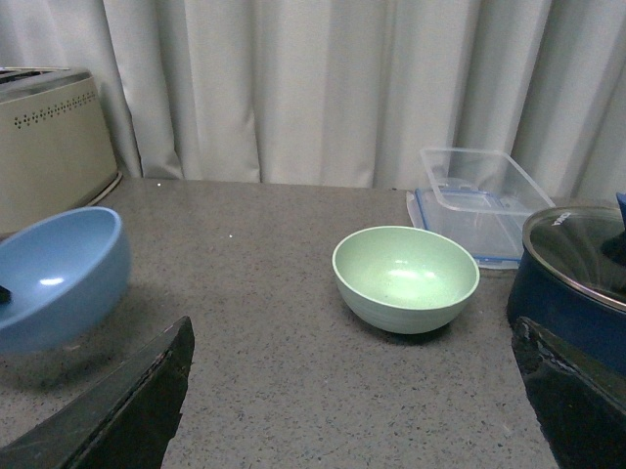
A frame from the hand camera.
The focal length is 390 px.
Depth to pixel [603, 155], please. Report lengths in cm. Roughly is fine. Depth: 64 cm.
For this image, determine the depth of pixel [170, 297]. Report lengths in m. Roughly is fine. Maybe 0.42 m.
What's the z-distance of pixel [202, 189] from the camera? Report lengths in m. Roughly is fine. It's 0.68 m away.
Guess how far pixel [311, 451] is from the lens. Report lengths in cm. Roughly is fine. Its depth is about 27 cm.
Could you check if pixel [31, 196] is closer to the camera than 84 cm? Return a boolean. True
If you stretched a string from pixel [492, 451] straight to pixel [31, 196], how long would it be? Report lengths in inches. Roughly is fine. That's roughly 23 in.
